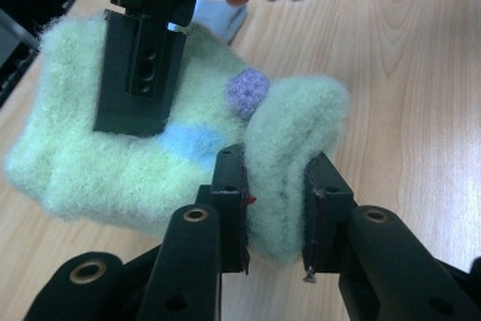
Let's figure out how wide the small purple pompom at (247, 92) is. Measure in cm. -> About 1.2 centimetres.
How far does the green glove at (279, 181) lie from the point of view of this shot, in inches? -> Approximately 3.3 inches.
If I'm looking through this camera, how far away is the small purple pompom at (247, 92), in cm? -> It's roughly 8.9 centimetres from the lens.
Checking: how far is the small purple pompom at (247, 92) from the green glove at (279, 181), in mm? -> Approximately 29 millimetres.
